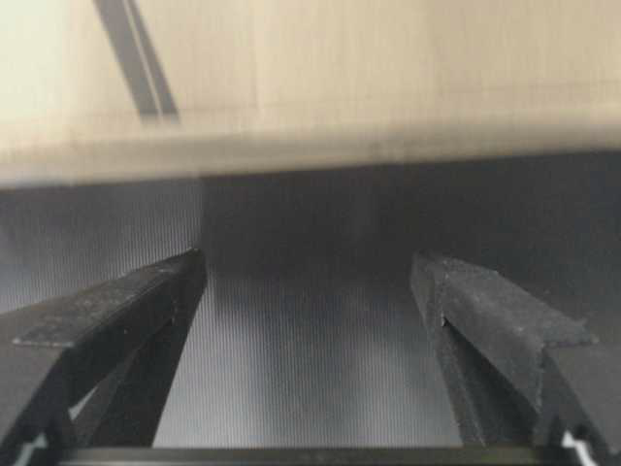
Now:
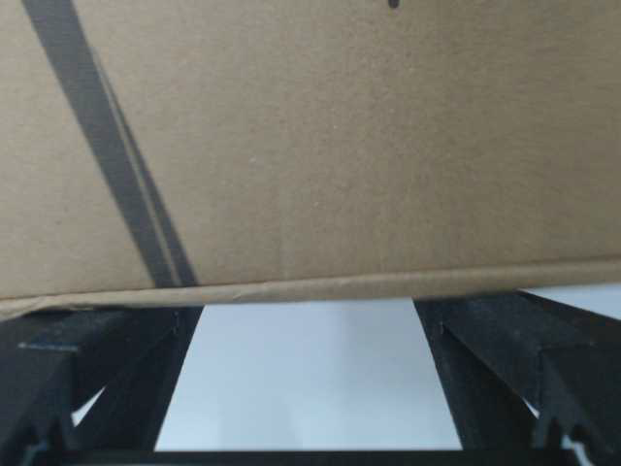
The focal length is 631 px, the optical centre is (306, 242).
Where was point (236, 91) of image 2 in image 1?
out of view
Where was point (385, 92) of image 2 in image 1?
out of view
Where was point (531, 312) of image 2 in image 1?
on the gripper
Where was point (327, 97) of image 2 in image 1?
out of view
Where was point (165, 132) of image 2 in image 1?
out of view
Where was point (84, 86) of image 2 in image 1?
out of view
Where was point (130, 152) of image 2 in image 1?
out of view
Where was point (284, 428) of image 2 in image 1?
out of view
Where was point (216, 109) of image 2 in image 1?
out of view
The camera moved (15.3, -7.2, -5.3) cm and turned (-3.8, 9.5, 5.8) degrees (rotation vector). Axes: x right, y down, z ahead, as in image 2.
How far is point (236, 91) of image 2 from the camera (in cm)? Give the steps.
Match in image 1: out of view, so can't triangulate
Depth ≈ 10.0 cm
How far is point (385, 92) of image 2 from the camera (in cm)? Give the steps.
Match in image 1: out of view, so can't triangulate
Depth ≈ 9.9 cm
